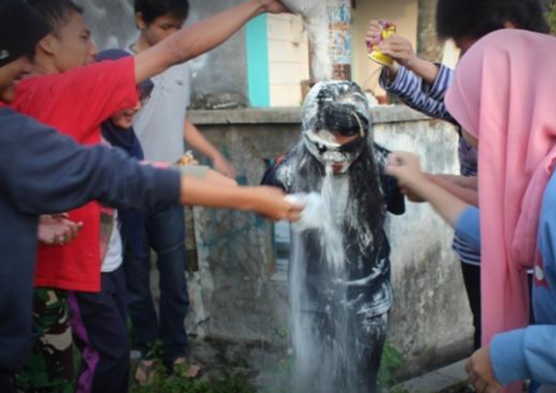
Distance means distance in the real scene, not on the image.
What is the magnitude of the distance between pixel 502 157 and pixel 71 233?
58.3 inches

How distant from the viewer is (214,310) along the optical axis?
4.28 m

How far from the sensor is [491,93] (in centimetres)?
189

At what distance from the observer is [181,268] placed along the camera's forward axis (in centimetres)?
389

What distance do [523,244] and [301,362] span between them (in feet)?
4.18

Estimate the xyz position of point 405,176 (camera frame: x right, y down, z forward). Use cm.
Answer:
(42, -6, 224)

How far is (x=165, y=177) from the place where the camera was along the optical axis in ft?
6.03

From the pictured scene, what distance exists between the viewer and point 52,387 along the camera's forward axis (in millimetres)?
2869

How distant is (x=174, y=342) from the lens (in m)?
3.96

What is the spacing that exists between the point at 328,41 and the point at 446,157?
1.77 metres

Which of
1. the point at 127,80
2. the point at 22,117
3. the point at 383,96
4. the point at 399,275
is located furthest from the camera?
the point at 383,96

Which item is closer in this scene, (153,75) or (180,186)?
(180,186)

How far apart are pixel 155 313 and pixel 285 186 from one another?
5.52 feet

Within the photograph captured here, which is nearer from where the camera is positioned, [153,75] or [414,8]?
[153,75]

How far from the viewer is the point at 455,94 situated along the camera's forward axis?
2.08 metres

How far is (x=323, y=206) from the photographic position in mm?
2686

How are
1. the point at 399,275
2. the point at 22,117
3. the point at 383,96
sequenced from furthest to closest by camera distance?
the point at 383,96 → the point at 399,275 → the point at 22,117

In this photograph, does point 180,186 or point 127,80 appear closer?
point 180,186

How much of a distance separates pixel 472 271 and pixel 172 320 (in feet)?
5.69

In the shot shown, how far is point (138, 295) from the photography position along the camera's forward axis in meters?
3.94

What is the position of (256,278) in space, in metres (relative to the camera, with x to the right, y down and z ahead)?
(-0.13, 0.49, 4.10)

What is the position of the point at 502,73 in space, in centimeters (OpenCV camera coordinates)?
(61, -34, 189)

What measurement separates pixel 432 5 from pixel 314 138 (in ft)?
9.97
